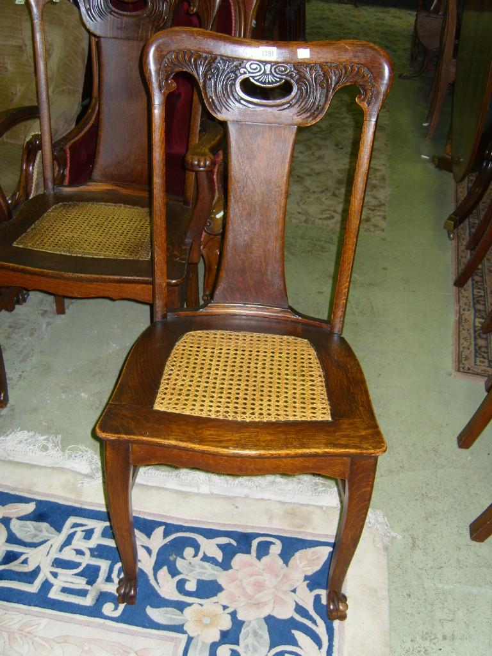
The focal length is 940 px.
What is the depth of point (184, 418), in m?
1.518
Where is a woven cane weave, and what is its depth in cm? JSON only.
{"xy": [244, 378], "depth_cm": 161.0}
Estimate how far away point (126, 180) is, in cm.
219.7
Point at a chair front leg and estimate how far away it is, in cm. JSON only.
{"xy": [350, 530], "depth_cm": 157.7}
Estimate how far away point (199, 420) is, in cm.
151.6
